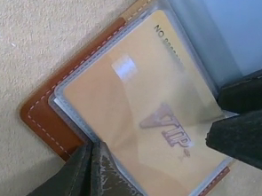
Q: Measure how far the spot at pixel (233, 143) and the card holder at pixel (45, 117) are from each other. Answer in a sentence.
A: The distance is about 7.7 cm.
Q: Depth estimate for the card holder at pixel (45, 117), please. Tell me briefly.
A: 13.9 cm or so.
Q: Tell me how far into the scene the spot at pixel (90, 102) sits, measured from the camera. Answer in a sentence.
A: That's 14.1 cm.
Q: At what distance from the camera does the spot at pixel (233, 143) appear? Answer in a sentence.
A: The depth is 14.4 cm.
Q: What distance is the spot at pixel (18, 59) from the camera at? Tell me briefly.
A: About 13.1 cm.
